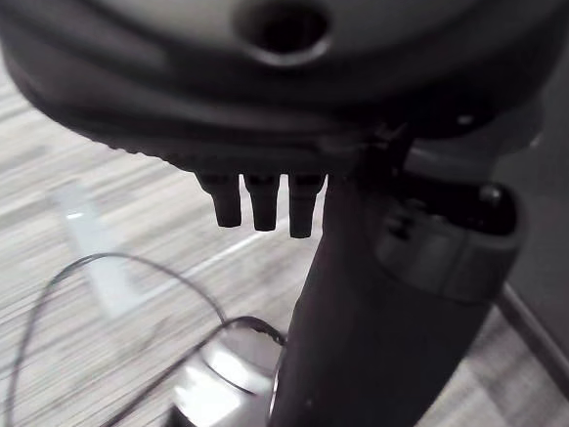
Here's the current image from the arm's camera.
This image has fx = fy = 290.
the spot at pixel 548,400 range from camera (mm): 633
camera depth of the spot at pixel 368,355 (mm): 62
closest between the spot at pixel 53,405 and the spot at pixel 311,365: spot at pixel 311,365
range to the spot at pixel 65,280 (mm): 653
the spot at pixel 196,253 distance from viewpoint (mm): 696
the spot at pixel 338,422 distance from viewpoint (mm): 95
